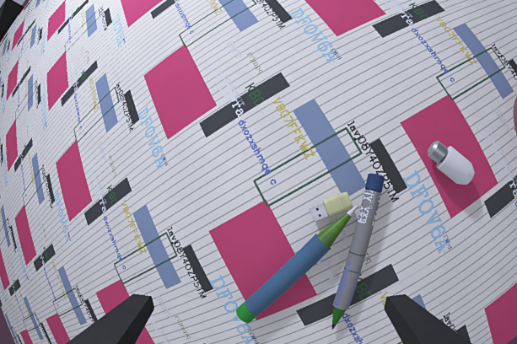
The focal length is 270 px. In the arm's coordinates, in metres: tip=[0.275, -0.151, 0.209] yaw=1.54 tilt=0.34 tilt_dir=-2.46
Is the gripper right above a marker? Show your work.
Marker: pixel (293, 270)
Where the gripper would land: (304, 248)
Offset right in the image ~ -0.007 m
Offset up in the image ~ -0.017 m
Image right, in the arm's axes = (cos(yaw), sin(yaw)) = (cos(1.54), sin(1.54)) = (0.031, 1.000)
Image up, in the arm's axes = (-sin(yaw), cos(yaw)) = (-1.000, 0.031)
Move = offset right * image right + offset up * image up = -0.007 * (0.031, 1.000) + (-0.017) * (-1.000, 0.031) = (0.017, -0.008) m
Target = tip + move = (0.275, -0.151) + (0.017, -0.008) = (0.292, -0.159) m
Distance to move = sqrt(0.017**2 + (-0.008)**2) = 0.019 m
Lined up (within 0.02 m)? 0.019 < 0.02, so yes
